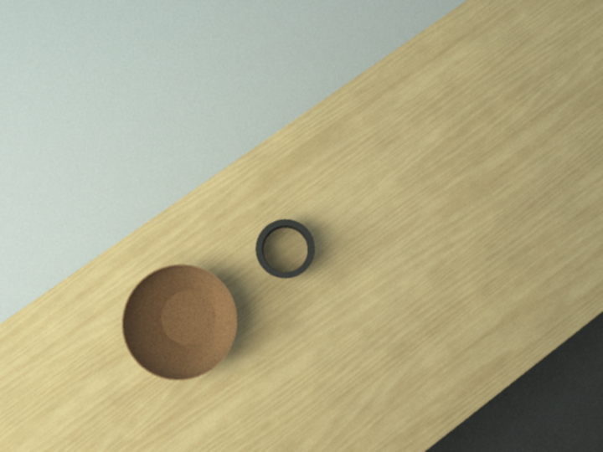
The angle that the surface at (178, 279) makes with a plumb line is 41 deg.
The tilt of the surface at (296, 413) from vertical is 90 deg.
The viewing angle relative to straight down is 6 deg.
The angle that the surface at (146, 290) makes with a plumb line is 31 deg.
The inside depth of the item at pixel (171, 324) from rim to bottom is 6.2 cm.
